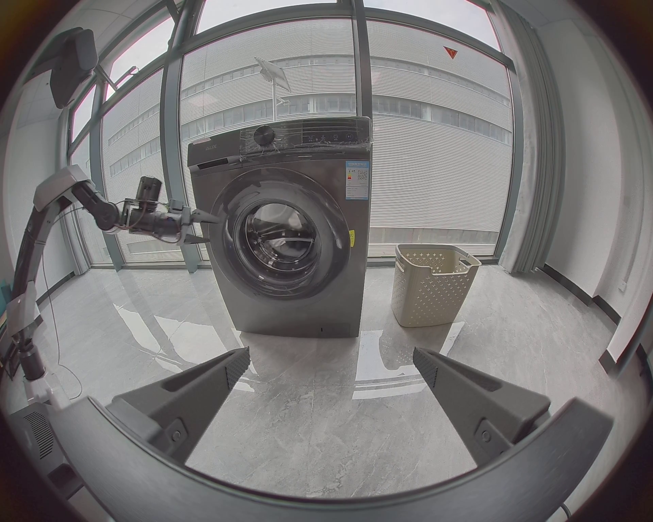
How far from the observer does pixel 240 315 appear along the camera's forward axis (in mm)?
728

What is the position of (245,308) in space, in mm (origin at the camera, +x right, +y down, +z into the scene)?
(-350, 203, 704)

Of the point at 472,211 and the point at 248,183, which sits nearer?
the point at 248,183

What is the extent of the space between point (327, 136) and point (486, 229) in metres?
1.708

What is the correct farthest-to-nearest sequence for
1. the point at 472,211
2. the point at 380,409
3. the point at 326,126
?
1. the point at 472,211
2. the point at 380,409
3. the point at 326,126

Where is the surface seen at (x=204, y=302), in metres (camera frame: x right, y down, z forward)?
(-0.795, 0.267, 0.993)

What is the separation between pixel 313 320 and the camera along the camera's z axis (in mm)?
710

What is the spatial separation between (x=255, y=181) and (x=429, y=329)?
0.973m

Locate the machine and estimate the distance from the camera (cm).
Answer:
[286, 231], 59.3 cm

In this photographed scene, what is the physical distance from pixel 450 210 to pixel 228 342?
173.4 cm

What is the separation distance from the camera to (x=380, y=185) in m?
1.148

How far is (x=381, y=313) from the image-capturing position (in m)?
0.908

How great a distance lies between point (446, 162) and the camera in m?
1.044

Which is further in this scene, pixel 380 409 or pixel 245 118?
pixel 245 118

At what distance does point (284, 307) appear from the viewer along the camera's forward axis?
2.242 ft

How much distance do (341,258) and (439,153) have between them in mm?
1170

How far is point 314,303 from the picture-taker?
66.9 centimetres

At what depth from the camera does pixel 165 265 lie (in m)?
1.434
